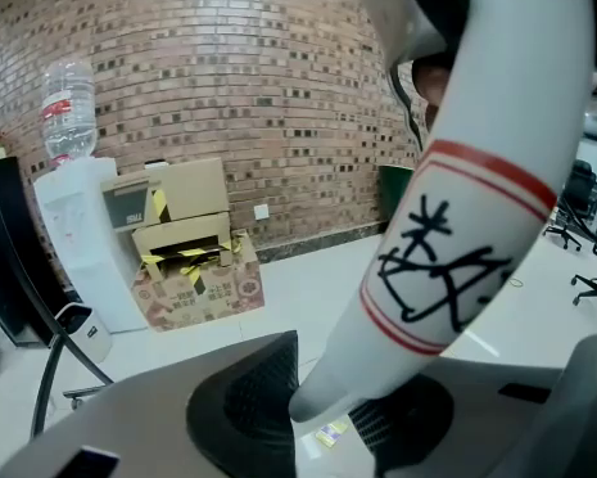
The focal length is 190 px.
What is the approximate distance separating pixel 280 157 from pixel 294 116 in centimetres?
26.7

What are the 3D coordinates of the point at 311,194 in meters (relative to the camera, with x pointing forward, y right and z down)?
(1.327, 0.087, -0.311)

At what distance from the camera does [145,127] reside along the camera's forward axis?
2.539 ft

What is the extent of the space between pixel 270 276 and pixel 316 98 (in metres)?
1.181

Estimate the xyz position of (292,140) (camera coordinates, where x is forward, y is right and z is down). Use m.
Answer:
(1.112, -0.046, -0.604)

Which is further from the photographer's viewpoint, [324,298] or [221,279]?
[324,298]

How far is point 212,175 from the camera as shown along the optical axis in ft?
2.406

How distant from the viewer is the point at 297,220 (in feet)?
4.479

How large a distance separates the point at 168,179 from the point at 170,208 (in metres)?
0.120

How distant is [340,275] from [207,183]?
0.942 metres

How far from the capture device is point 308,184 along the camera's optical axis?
4.211 feet

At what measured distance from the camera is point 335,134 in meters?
1.194

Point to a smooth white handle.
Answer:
[474,206]

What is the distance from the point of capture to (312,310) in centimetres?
99.5

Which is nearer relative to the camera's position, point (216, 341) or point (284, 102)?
point (216, 341)

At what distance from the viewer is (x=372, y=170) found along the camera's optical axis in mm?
1441

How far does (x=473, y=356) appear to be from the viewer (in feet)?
2.015

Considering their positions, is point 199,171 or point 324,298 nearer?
point 199,171
